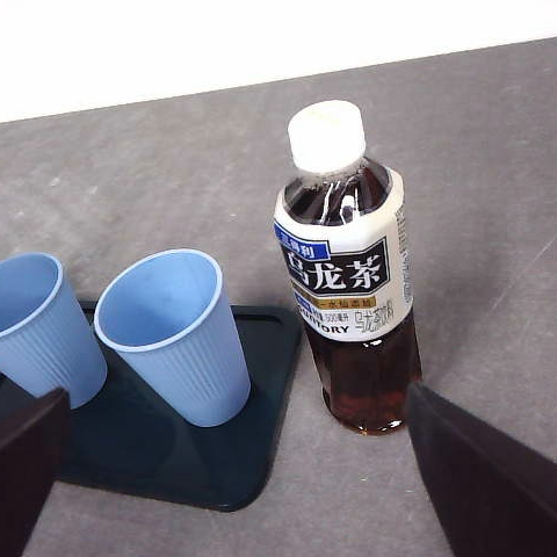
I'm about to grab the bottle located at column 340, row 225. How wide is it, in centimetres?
5.6

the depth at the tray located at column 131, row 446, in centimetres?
37.2

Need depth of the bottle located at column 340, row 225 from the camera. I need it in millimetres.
221

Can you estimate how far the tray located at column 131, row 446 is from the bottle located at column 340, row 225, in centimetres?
23.9

